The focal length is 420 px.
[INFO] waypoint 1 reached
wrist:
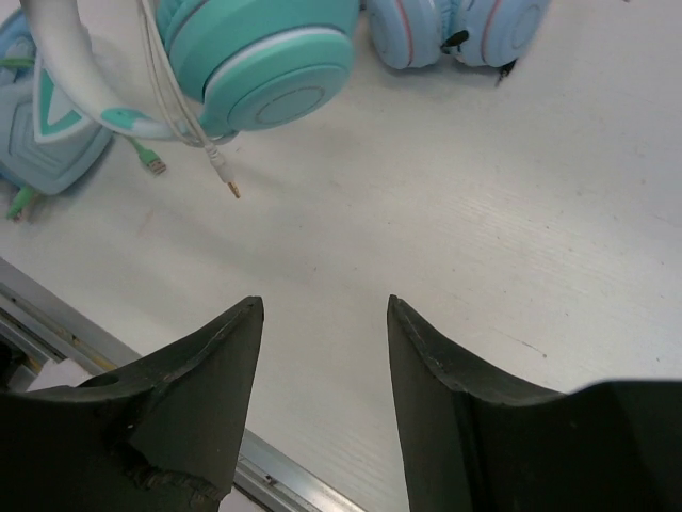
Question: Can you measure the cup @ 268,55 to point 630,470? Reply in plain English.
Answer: The distance separating the cup @ 268,55 and point 630,470 is roughly 15.9 cm.

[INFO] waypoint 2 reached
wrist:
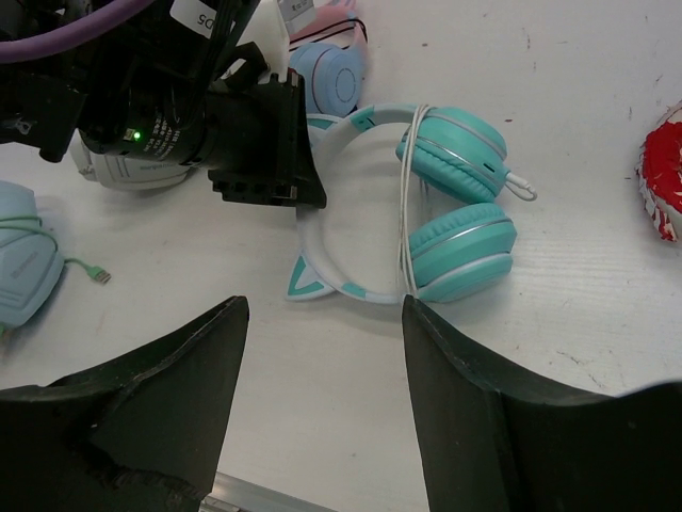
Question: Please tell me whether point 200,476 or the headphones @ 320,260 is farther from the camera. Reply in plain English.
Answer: From the camera's viewpoint, the farther of point 200,476 and the headphones @ 320,260 is the headphones @ 320,260.

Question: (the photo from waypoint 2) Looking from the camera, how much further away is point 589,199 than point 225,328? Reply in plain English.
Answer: How much farther point 589,199 is than point 225,328 from the camera: 22.2 cm.

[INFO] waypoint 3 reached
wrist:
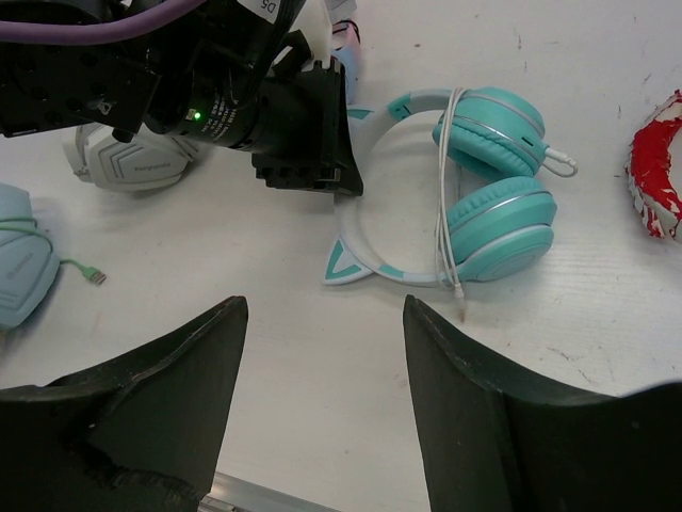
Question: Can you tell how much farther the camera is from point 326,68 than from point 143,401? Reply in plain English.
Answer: The depth of point 326,68 exceeds that of point 143,401 by 22.5 cm.

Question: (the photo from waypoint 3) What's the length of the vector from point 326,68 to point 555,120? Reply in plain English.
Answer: The real-world distance between point 326,68 and point 555,120 is approximately 22.9 cm.

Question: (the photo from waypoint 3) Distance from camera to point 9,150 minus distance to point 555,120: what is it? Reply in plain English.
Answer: The depth of point 9,150 exceeds that of point 555,120 by 27.9 cm.

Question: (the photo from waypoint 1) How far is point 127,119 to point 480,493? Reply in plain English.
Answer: The 3D distance between point 127,119 and point 480,493 comes to 22.5 cm.

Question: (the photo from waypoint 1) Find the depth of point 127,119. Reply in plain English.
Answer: The z-distance from the camera to point 127,119 is 21.1 cm.

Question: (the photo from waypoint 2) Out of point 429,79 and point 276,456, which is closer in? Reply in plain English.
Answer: Point 429,79 and point 276,456 differ in depth, and the closer of them is point 276,456.

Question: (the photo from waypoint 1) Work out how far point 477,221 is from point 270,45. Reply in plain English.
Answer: Straight-line distance, point 477,221 to point 270,45: 23.2 cm.

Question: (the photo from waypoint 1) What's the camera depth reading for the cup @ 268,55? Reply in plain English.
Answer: The distance between the lens and the cup @ 268,55 is 15.2 cm.

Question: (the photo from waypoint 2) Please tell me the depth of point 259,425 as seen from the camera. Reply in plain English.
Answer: Looking through the camera, point 259,425 is about 35.3 cm away.

